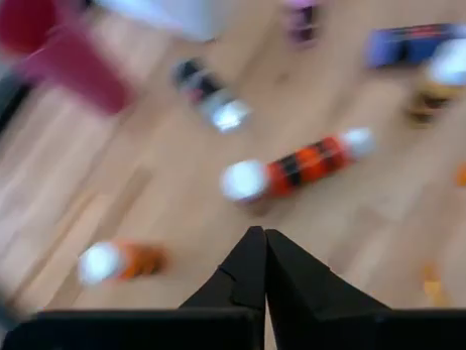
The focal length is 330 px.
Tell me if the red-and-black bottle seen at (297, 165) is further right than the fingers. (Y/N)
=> Y
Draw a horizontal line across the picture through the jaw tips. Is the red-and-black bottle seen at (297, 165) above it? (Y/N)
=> Y
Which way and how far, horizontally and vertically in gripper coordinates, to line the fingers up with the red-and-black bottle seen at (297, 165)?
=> 4.7cm right, 3.0cm down
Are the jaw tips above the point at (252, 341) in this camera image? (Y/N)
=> Y
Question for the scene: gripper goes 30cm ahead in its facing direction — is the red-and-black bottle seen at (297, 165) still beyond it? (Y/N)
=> N
